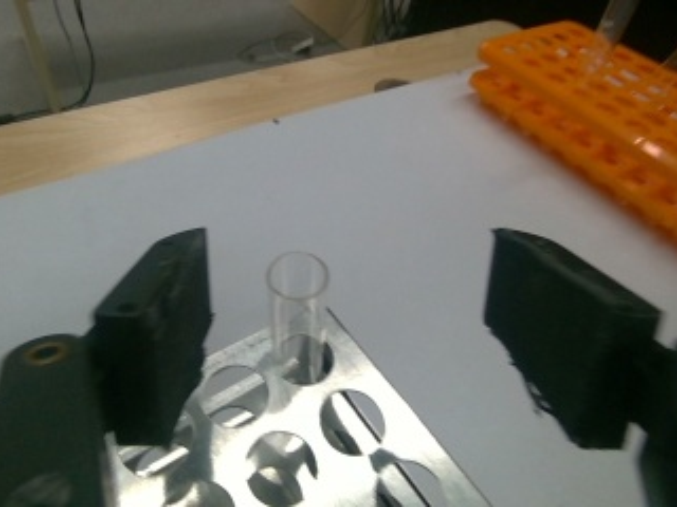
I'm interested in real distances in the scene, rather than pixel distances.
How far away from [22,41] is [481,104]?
192.8 centimetres

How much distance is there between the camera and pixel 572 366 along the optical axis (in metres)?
0.083

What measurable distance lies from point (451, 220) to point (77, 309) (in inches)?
8.73

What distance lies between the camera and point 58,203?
0.251 metres

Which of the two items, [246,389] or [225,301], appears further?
[225,301]

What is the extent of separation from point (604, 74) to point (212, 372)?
1.230 feet

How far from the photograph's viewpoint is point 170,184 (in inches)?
10.89

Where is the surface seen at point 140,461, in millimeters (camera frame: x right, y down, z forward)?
(-47, 50, 105)

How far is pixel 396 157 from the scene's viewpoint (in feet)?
1.095

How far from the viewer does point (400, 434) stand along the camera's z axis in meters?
0.127

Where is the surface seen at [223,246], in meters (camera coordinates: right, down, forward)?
(-0.065, -0.004, 0.252)

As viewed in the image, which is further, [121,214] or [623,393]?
[121,214]

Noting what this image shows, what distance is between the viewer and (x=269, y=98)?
395mm

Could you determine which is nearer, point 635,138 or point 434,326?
point 434,326

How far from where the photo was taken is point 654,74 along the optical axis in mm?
374

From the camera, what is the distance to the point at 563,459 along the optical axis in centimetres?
20.8

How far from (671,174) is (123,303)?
337 mm

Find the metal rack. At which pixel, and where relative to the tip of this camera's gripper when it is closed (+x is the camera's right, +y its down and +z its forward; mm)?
(278,444), offset (-17, 44, 6)

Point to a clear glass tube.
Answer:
(297, 307)
